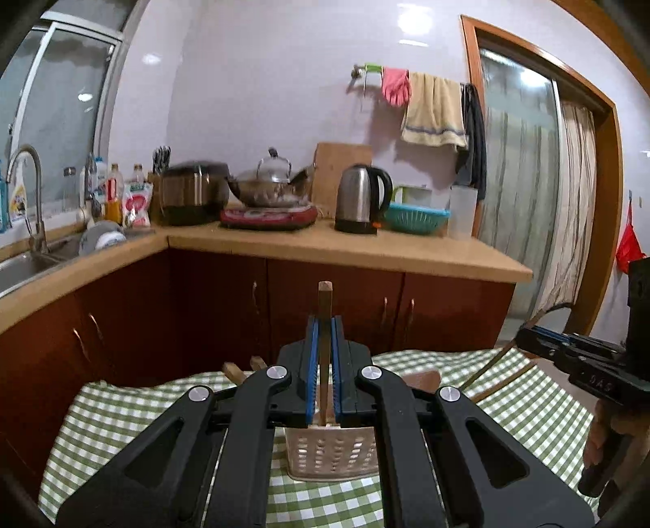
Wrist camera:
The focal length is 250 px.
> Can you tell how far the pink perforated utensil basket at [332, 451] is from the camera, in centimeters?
The depth is 20.7 cm.
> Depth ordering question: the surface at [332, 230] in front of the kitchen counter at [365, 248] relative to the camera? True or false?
False.
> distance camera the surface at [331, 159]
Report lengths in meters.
Approximately 1.061 m.
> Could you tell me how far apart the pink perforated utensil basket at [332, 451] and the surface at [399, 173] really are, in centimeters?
Best guess: 110.0 cm.
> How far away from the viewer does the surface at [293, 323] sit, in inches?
It's about 27.8 in away.
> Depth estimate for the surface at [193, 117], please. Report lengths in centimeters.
It's about 110.5 cm away.
